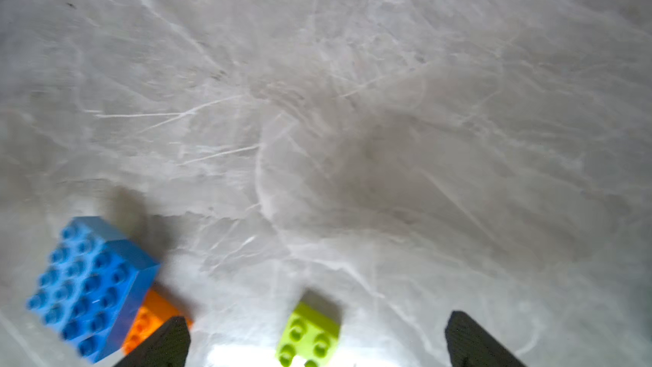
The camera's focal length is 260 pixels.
1. Relative to the gripper in the camera image, which side does the blue brick at (94, 282) leave unoccupied, left or right?
A) left
B) right
B)
2. If I flick the blue brick at (94, 282) sideways toward whichever left-or-right border of the image is closest, does it go right or left?
A) right
B) left
B)
